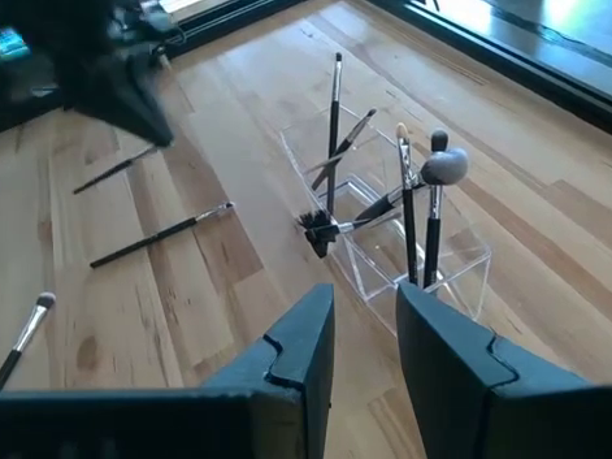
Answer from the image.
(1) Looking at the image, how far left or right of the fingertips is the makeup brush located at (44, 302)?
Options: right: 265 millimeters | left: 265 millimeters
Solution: left: 265 millimeters
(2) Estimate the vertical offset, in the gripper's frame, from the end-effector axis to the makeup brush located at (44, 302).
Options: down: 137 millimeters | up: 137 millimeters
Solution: down: 137 millimeters
